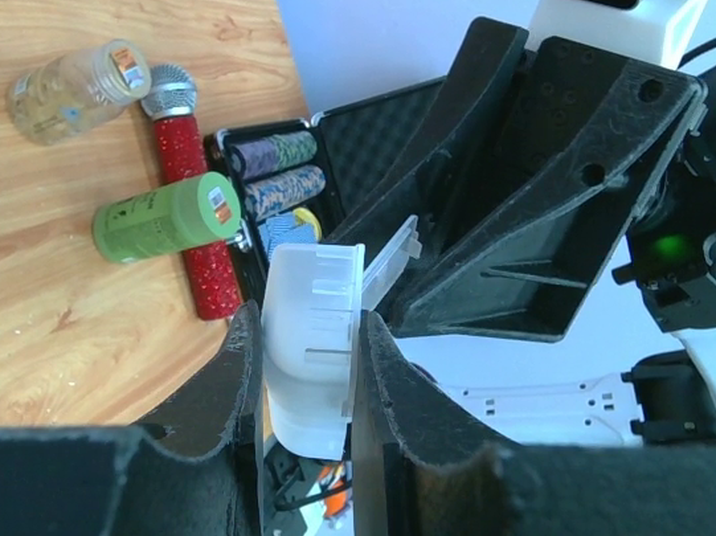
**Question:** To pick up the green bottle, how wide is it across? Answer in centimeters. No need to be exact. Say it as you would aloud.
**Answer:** Five centimetres.

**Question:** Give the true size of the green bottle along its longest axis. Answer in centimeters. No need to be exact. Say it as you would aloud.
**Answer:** Twelve centimetres.

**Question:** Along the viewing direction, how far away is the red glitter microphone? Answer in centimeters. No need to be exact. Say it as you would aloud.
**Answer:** Forty-nine centimetres.

